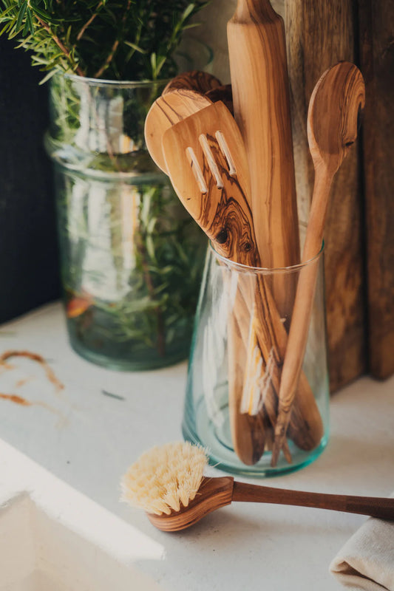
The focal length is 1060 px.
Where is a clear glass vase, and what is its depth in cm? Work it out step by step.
Pixel: (119, 229)
Opposite edges: (88, 78), (145, 369)
Apparent size = sqrt((145 - 88)^2 + (369 - 78)^2) = 297 px
Physical size ≈ 25.3 cm
Depth = focal length * physical size / apparent size = 1060 * 25.3 / 297 = 90.3 cm
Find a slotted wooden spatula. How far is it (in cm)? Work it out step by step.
Pixel: (233, 238)
Opposite edges: (195, 114), (301, 448)
Apparent size = sqrt((301 - 195)^2 + (448 - 114)^2) = 350 px
Physical size ≈ 23.5 cm
Depth = focal length * physical size / apparent size = 1060 * 23.5 / 350 = 71.2 cm
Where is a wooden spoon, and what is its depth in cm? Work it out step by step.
Pixel: (328, 159)
Opposite edges: (275, 463), (343, 61)
Apparent size = sqrt((343 - 275)^2 + (463 - 61)^2) = 408 px
Physical size ≈ 27.5 cm
Depth = focal length * physical size / apparent size = 1060 * 27.5 / 408 = 71.4 cm
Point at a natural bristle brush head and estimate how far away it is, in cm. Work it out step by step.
Pixel: (165, 478)
Opposite edges: (124, 501), (205, 453)
Apparent size = sqrt((205 - 124)^2 + (501 - 453)^2) = 94 px
Physical size ≈ 6.5 cm
Depth = focal length * physical size / apparent size = 1060 * 6.5 / 94 = 73.3 cm
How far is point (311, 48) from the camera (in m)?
0.762
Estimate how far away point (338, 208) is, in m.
0.838
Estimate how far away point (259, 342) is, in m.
0.762
